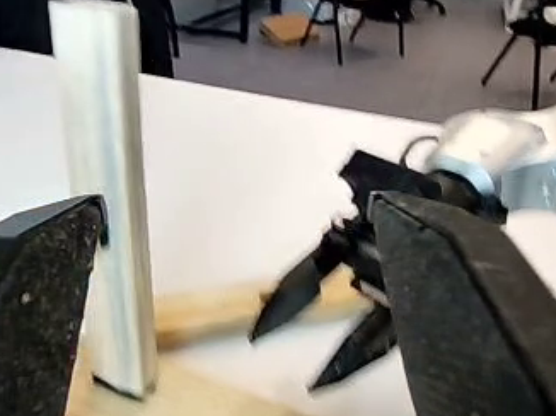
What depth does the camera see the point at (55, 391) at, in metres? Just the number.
0.076
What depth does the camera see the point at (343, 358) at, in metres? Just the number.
0.255
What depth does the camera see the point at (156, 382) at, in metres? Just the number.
0.286
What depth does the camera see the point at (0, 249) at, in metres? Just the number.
0.067
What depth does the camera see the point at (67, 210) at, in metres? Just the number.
0.084
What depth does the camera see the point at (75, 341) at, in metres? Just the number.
0.085
